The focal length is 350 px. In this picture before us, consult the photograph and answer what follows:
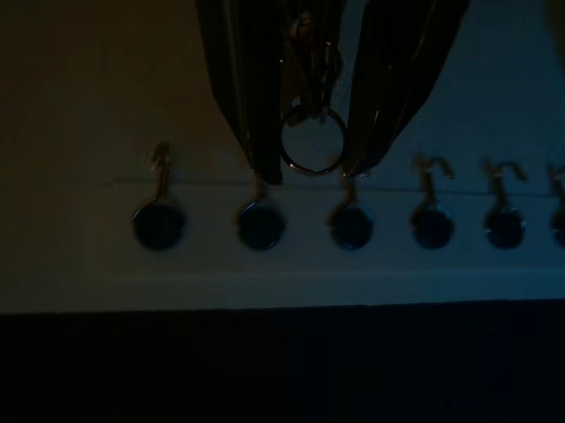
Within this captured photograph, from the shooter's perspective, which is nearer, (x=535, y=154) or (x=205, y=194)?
(x=205, y=194)

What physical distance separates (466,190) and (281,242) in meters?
0.101

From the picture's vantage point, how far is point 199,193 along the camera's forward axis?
0.497 ft

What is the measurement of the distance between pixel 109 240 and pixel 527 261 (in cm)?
20.6

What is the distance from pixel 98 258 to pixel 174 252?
0.031 metres

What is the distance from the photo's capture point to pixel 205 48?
66mm

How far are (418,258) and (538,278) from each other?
0.233 feet

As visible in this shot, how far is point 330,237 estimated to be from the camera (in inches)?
6.46

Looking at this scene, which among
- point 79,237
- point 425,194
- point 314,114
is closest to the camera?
point 314,114

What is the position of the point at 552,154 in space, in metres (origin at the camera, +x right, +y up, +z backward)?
(0.149, 0.035, -0.190)

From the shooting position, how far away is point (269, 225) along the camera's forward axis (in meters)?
0.158

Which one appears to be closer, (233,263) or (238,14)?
(238,14)

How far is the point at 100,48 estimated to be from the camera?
0.477 ft

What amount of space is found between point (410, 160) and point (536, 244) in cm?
8.4

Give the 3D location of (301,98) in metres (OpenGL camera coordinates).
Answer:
(0.006, 0.034, -0.100)

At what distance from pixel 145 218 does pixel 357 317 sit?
10.6cm

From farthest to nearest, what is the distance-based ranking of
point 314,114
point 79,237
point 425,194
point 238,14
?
1. point 425,194
2. point 79,237
3. point 314,114
4. point 238,14

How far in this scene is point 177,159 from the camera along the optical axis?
0.149 meters

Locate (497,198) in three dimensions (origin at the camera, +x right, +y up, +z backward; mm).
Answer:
(113, 10, -182)

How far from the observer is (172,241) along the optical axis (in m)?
0.150

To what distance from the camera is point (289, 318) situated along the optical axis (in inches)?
6.31

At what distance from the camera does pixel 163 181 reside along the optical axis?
0.148 meters
